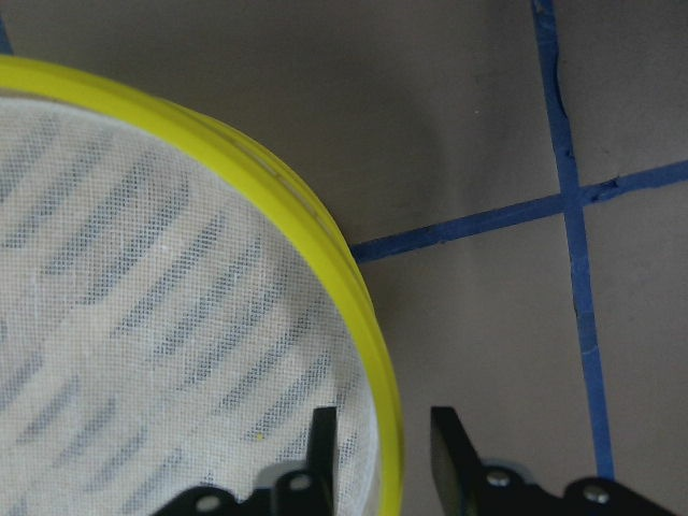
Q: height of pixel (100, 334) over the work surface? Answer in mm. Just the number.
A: 85
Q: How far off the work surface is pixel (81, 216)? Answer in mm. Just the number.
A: 87
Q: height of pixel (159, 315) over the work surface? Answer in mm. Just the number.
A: 85
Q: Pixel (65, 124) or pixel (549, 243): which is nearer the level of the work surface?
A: pixel (549, 243)
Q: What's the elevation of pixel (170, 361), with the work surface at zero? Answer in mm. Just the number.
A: 86
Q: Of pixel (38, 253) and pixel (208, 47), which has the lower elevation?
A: pixel (208, 47)
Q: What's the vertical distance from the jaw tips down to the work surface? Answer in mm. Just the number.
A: 98
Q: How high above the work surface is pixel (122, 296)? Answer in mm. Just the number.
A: 85
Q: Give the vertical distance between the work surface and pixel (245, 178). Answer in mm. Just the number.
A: 122
